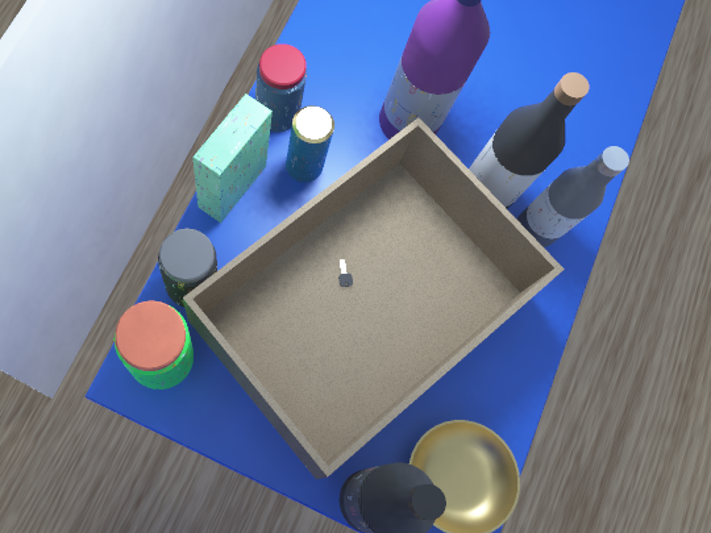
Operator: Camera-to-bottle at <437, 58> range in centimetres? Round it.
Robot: 91
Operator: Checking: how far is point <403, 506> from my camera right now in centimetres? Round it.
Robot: 72
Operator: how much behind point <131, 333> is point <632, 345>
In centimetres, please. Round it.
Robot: 109
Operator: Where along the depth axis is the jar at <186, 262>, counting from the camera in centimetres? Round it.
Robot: 89
